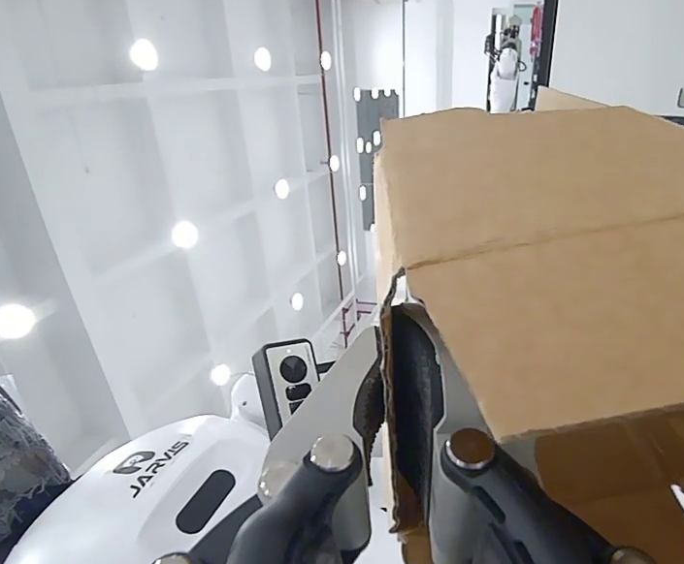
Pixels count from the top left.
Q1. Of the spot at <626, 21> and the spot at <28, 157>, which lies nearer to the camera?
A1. the spot at <626, 21>

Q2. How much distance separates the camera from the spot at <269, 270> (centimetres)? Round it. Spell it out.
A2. six hundred eighty-six centimetres

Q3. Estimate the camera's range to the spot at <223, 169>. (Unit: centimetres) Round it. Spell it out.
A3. six hundred seventeen centimetres

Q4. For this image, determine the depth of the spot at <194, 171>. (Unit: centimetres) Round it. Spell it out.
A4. five hundred seventy-three centimetres

